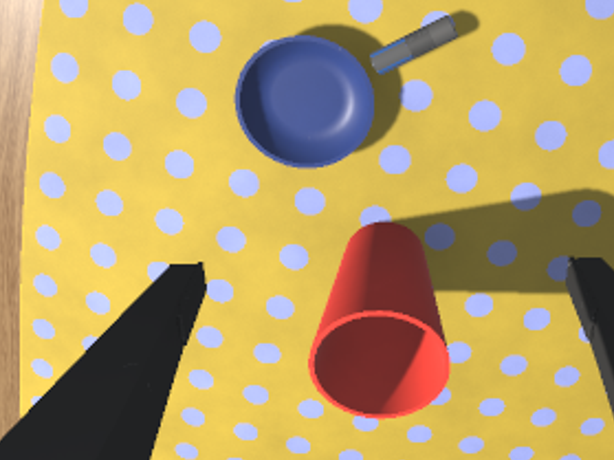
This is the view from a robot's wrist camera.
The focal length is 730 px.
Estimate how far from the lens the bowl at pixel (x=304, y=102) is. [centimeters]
About 42.8 centimeters from the camera.
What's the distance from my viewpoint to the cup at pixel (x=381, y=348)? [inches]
Maybe 17.3 inches.
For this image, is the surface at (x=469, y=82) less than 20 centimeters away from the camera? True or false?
False.
